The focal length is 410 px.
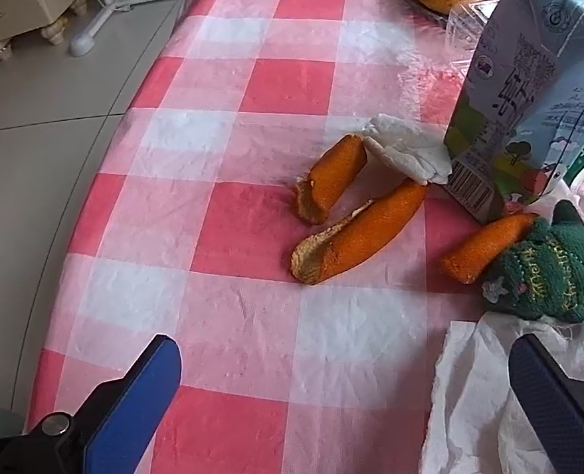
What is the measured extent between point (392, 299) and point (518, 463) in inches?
3.59

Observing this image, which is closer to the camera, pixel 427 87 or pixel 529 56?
pixel 529 56

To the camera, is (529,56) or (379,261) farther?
(379,261)

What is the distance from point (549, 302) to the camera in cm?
14.7

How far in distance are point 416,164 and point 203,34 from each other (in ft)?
0.689

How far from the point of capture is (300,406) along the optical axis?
0.158 m

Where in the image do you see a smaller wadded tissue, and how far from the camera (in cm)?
(412, 152), 18.1 cm

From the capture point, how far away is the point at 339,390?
159mm

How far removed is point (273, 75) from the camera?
258mm

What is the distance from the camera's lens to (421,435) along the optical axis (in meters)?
0.146

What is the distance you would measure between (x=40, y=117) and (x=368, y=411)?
45.26 inches

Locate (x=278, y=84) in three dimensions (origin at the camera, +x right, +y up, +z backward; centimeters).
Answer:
(-1.1, 9.8, -25.3)

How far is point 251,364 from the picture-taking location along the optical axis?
0.169m

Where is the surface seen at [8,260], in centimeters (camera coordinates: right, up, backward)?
(-62.0, -5.5, -73.3)

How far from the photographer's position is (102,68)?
3.325ft

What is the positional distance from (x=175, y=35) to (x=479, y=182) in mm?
253

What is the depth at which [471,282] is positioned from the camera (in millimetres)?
164

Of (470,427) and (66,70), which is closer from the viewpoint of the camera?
(470,427)

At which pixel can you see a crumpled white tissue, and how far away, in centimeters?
(452,431), 13.6 centimeters

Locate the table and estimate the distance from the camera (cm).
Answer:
(239, 72), 26.2 cm
